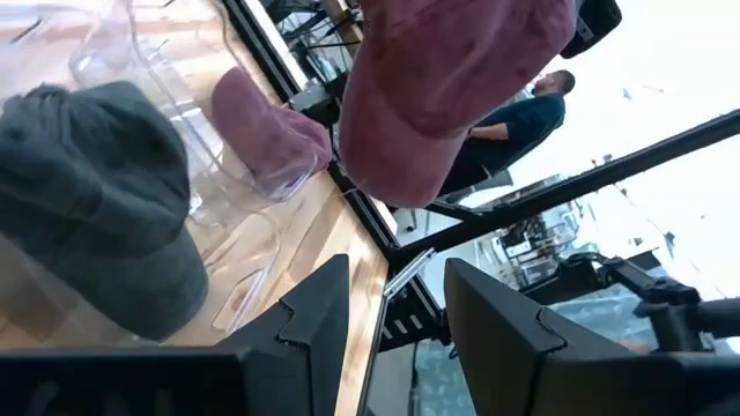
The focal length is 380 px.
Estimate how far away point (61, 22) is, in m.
0.381
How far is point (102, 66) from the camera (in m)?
0.402
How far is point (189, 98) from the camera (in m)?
0.506
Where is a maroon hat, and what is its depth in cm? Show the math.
Pixel: (275, 139)
Opposite edges: (230, 71), (304, 176)
Size in pixels = sqrt((304 - 230)^2 + (176 - 71)^2) = 128 px
Real size: about 19.8 cm
Depth = focal length * real size / size in pixels = 380 * 19.8 / 128 = 58.8 cm
